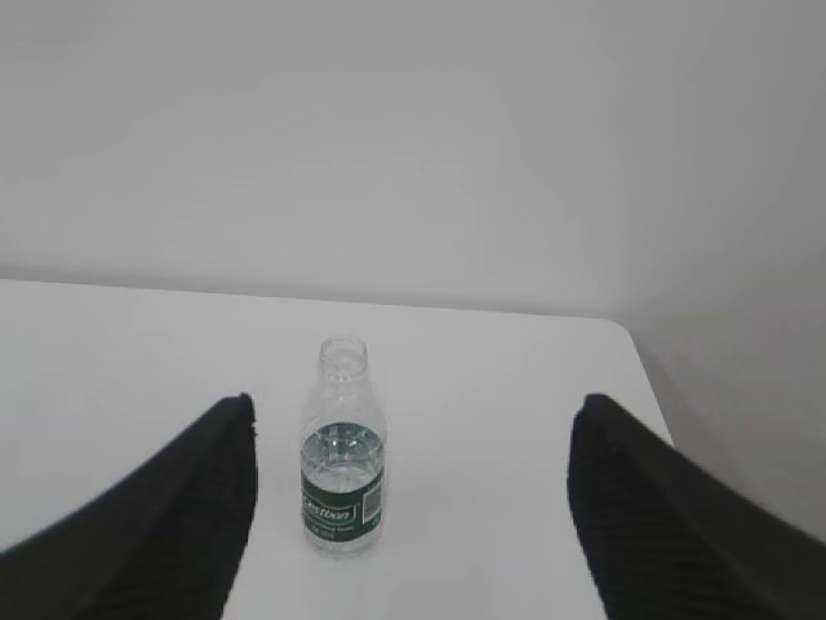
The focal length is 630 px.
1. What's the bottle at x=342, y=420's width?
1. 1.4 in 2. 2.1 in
2.
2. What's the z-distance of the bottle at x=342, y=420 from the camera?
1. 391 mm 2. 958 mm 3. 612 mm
1.
